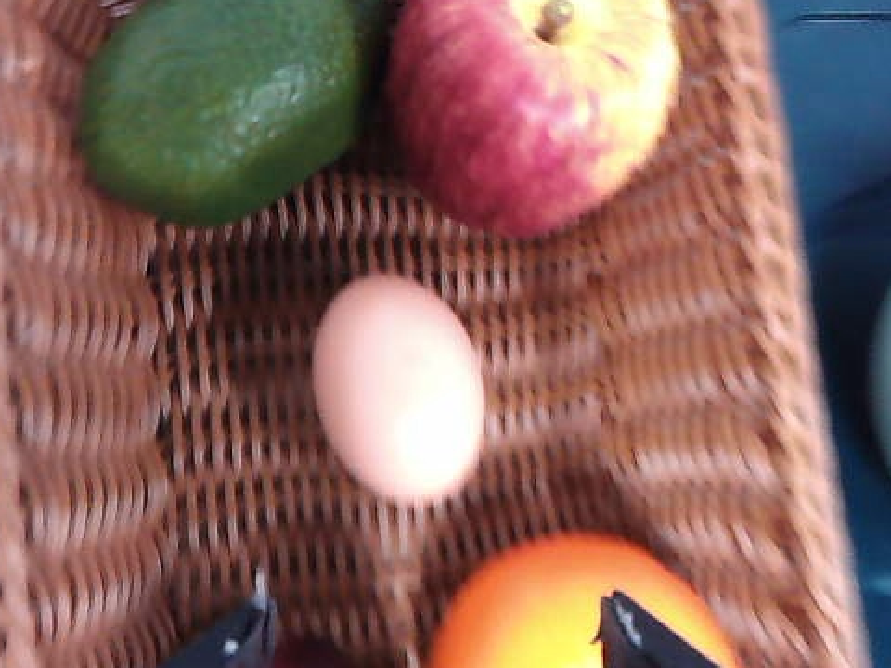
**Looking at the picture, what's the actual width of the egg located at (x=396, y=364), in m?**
0.043 metres.

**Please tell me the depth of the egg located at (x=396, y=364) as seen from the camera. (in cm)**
20.6 centimetres.

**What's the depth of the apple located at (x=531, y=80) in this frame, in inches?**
7.3 inches.

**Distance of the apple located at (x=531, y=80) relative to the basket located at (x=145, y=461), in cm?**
13.5 centimetres.

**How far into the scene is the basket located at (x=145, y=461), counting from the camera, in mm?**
223 millimetres.

